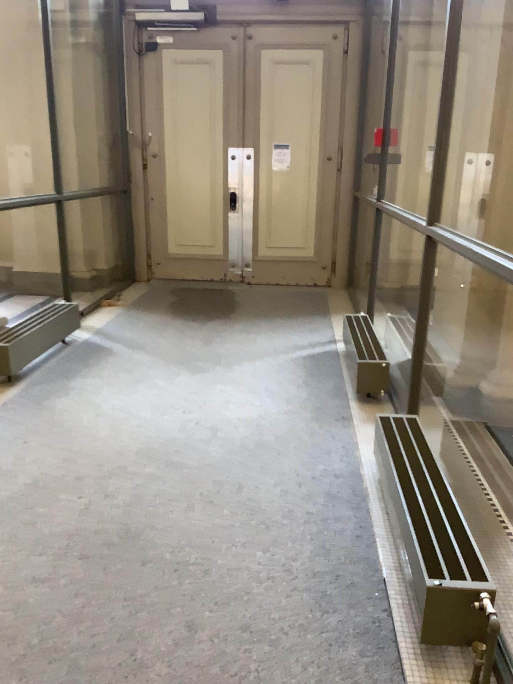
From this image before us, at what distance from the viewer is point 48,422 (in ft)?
10.8

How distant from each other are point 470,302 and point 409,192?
120 cm

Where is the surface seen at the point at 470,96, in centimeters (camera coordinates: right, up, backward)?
(123, 141, -331)

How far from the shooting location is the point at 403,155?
452cm

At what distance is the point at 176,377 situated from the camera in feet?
13.1

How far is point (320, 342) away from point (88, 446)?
7.64ft

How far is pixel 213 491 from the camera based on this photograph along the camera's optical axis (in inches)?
103

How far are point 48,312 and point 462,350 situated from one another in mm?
3002

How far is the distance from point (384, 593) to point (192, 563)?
706mm

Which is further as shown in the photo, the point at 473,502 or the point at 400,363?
the point at 400,363

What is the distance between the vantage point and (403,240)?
459cm

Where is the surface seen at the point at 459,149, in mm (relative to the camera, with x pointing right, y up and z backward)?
(1208, 1139, -3426)

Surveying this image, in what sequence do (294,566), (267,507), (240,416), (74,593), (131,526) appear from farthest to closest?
(240,416) → (267,507) → (131,526) → (294,566) → (74,593)

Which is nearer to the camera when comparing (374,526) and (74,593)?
(74,593)

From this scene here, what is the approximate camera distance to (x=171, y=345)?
15.2 ft

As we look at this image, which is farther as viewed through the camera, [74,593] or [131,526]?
[131,526]

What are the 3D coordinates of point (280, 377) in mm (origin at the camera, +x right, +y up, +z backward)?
(161, -258, -4027)

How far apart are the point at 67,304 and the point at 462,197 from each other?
123 inches

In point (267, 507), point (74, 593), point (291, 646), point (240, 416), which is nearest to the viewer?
point (291, 646)

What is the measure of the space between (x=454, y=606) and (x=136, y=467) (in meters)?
1.65

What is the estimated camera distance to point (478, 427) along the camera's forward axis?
264cm

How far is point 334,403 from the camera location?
362cm

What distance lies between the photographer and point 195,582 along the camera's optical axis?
2045 mm
